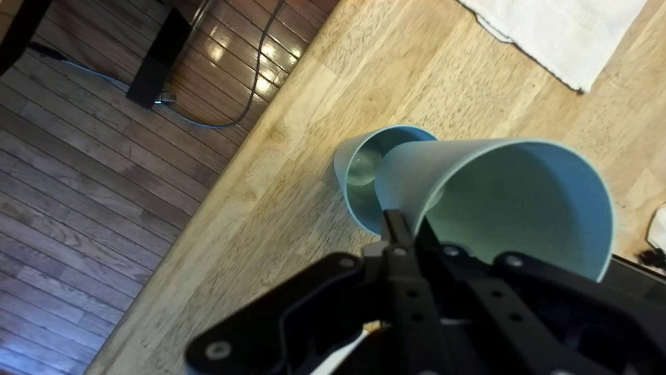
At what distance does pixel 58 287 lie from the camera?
4.173 ft

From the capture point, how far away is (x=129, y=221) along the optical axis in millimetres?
1280

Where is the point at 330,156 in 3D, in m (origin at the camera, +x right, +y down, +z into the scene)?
(-0.006, -0.036, 0.408)

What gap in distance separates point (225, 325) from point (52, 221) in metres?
1.441

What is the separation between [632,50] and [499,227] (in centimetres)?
39.7

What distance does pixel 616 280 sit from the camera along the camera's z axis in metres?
0.395

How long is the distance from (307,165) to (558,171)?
26.7 cm

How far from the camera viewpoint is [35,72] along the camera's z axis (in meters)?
1.130

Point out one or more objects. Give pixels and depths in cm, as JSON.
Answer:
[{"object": "held cup", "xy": [520, 203], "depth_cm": 20.1}]

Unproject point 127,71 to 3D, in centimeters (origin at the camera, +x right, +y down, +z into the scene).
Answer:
(-64.4, -36.7, 118.1)

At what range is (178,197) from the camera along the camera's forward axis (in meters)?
1.297

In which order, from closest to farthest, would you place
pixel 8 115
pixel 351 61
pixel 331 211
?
pixel 351 61, pixel 331 211, pixel 8 115

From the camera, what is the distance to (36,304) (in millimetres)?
1268

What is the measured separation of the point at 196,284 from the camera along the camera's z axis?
0.406 meters

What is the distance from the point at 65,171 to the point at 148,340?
105.5cm

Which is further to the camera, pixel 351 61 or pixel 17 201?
pixel 17 201

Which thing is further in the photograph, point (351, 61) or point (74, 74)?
point (74, 74)

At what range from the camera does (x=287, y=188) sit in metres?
0.405
